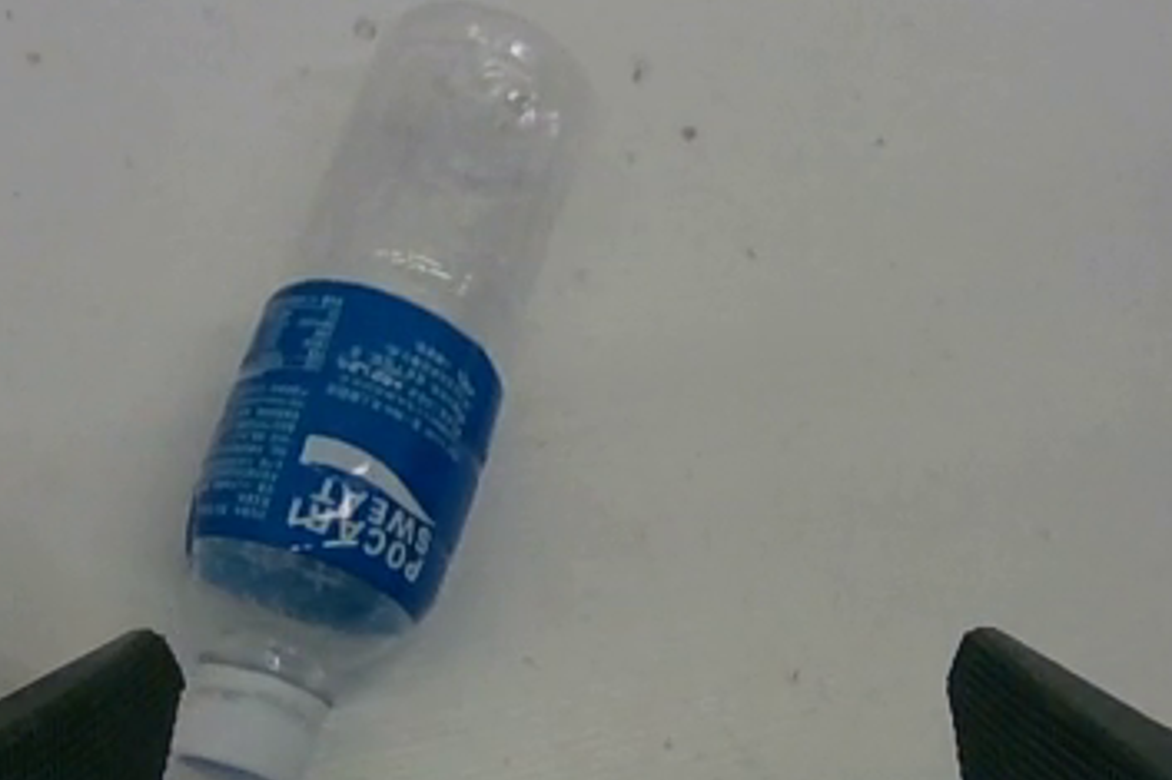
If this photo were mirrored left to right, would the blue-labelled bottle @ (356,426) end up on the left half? no
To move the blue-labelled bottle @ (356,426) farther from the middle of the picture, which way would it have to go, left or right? left
